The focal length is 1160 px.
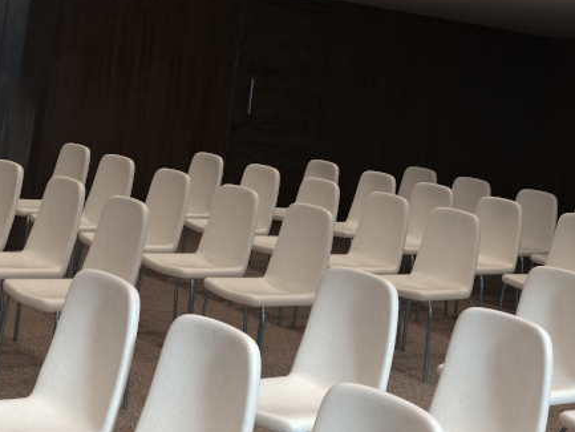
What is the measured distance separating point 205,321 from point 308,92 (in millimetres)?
9885

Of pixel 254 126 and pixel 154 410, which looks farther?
pixel 254 126

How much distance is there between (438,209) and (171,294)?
1.97 meters

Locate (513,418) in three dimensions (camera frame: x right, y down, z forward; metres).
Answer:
(0.70, 0.61, 3.98)

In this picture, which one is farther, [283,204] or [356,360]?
[283,204]

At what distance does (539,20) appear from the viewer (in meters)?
12.7

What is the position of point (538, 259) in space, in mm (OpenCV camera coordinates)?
(1829, 284, 9095)

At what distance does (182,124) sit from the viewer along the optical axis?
11.9m

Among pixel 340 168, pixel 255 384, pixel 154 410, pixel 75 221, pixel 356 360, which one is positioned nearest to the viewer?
pixel 255 384

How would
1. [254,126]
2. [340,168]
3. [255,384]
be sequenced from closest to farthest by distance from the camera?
[255,384]
[254,126]
[340,168]

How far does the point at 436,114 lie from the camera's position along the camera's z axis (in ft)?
47.4

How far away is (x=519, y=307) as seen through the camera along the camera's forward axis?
540 centimetres

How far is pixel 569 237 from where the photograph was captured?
8152mm

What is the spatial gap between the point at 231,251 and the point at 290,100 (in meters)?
6.23

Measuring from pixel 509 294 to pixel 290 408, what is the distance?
627 centimetres

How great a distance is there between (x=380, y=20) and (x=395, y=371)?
23.9 ft

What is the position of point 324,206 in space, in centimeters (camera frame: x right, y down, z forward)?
(25, -7, 808)

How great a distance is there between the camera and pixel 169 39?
11.6 metres

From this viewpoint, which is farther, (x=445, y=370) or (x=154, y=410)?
(x=445, y=370)

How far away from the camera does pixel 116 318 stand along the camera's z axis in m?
3.66

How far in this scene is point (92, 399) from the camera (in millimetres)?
3660

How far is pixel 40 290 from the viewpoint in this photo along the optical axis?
17.9 ft

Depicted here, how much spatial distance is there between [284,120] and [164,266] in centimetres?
653
